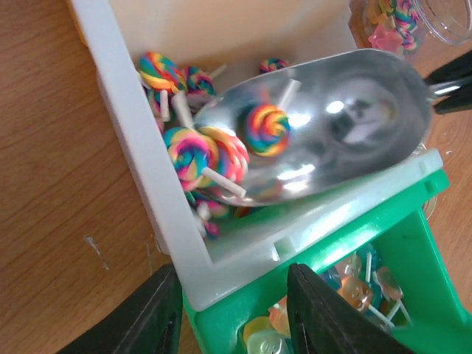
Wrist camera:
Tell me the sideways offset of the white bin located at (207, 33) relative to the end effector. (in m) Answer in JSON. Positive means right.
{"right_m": -0.015}
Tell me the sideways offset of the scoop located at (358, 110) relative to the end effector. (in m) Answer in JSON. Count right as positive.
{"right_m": 0.058}
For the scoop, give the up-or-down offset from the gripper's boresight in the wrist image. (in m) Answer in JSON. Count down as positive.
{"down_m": -0.043}
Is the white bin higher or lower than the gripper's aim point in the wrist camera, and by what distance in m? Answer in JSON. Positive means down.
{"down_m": -0.077}
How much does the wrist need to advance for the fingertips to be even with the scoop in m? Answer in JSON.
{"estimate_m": 0.064}
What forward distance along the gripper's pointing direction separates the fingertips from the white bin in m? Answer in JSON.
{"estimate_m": 0.094}
